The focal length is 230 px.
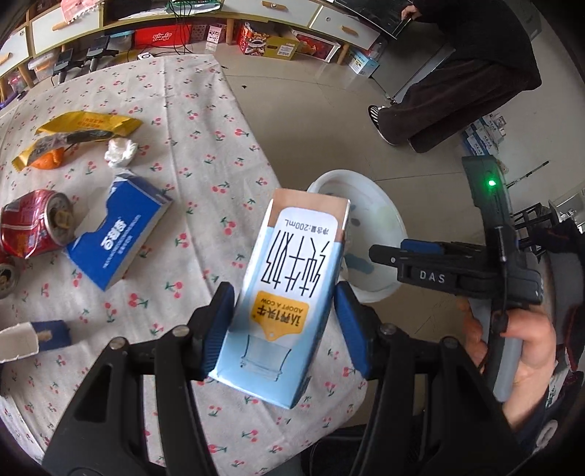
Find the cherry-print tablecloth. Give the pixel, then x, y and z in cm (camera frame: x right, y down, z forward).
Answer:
(205, 128), at (-9.0, -11.7, 23.1)

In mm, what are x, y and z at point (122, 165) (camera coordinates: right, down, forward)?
(-157, -63, 172)

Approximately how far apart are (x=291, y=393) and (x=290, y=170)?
2.090ft

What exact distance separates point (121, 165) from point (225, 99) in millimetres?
171

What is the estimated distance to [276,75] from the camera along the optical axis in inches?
33.33

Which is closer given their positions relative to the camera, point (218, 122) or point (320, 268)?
point (320, 268)

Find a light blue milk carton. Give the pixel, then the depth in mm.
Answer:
(293, 286), 103 mm

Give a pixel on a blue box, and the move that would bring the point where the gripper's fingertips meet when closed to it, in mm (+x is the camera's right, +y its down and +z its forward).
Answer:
[121, 234], offset (-129, -31, 15)

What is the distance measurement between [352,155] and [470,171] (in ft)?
2.487

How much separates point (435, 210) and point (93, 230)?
124.1 cm

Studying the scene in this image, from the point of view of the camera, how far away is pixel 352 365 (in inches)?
7.85

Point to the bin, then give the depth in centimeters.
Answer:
(366, 190), 33.7 centimeters

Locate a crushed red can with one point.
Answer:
(35, 227)

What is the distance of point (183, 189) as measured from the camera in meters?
0.197

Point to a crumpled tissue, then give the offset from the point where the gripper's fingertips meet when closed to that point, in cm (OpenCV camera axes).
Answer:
(121,152), offset (-15.8, -11.0, 3.7)

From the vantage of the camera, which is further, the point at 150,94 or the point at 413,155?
the point at 413,155

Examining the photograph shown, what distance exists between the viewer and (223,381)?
3.56 inches

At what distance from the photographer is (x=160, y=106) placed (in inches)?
8.50

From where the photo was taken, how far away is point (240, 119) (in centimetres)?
26.2

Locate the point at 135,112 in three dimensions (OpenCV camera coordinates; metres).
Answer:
(-0.180, -0.142, 0.201)

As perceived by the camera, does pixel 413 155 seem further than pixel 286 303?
Yes

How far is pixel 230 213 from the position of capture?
0.208 meters

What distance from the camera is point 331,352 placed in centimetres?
19.8
